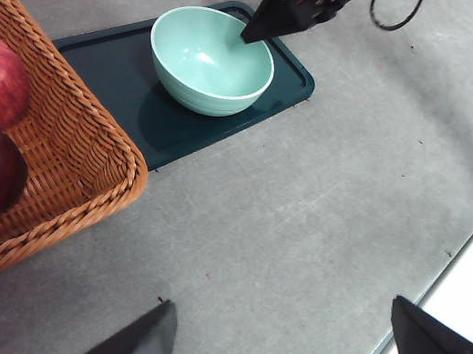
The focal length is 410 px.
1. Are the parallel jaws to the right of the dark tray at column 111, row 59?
Yes.
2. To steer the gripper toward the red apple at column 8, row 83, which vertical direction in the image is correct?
Up.
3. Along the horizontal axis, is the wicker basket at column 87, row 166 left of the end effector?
Yes.
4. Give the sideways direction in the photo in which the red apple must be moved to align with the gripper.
Right.
